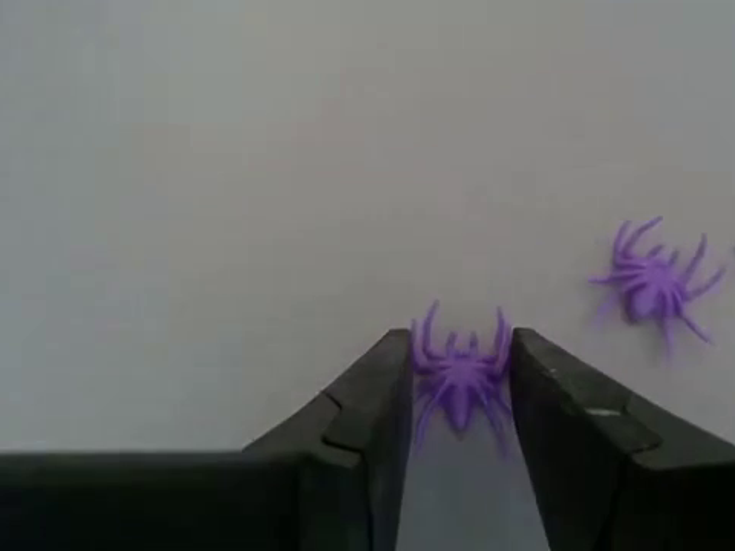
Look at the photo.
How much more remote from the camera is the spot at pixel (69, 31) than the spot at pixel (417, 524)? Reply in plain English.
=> Roughly 2.1 in.
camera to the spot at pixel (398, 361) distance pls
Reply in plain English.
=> 3.4 in or so.
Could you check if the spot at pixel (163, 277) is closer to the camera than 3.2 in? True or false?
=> False
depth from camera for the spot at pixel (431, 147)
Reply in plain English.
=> Estimated at 5.3 in.
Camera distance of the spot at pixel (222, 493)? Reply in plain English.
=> Maybe 1.4 in.
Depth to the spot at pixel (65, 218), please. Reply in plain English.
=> Somewhere near 5.2 in.
